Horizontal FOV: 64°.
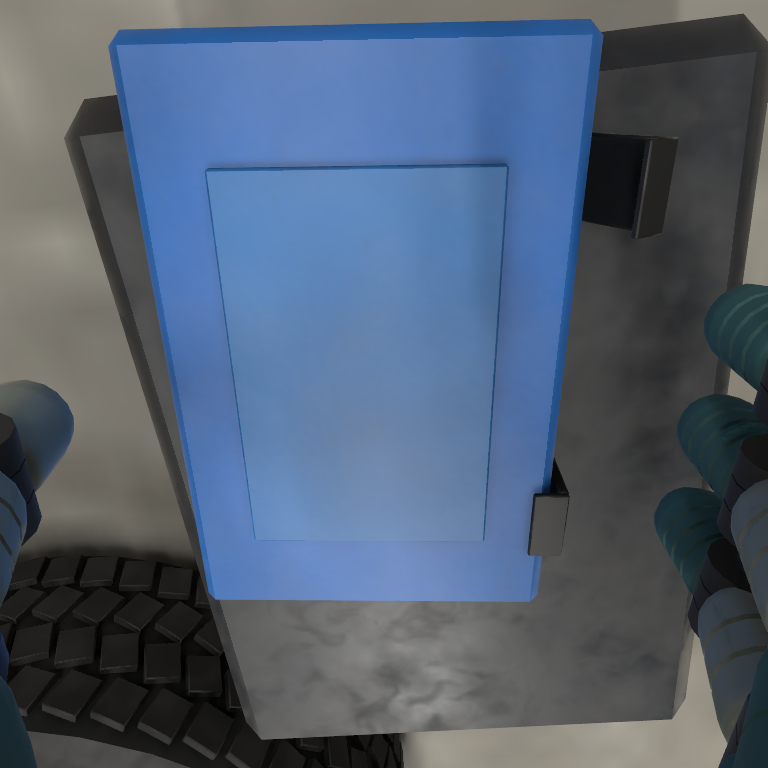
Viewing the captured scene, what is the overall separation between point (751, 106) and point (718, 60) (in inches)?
1.00

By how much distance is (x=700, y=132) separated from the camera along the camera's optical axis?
267mm

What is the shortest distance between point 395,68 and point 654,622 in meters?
0.355

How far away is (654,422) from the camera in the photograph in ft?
1.078

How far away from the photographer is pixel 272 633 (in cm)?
40.3

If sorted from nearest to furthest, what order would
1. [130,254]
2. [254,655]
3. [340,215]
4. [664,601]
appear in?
[340,215]
[130,254]
[664,601]
[254,655]

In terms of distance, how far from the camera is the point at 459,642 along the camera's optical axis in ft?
1.318

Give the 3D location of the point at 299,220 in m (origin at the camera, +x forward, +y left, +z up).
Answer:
(0.231, 0.032, 0.061)

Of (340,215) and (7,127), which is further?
(7,127)

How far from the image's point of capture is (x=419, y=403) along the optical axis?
262 millimetres

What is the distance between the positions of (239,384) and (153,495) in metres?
0.395

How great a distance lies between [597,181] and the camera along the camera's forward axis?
9.91 inches

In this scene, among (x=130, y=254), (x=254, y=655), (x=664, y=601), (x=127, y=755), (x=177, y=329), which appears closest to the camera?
(x=177, y=329)

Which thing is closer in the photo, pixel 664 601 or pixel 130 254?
pixel 130 254

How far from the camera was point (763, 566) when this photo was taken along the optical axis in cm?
13.9

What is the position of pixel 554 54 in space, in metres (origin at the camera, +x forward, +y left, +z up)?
(0.208, -0.057, 0.111)

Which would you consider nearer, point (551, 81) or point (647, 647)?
point (551, 81)

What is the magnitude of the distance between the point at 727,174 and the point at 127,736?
0.535m

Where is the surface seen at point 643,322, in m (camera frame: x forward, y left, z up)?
(0.305, -0.128, 0.030)

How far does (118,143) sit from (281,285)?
109 millimetres

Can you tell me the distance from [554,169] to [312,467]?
15.8cm

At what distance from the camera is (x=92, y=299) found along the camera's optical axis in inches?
20.41

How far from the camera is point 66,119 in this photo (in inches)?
18.05
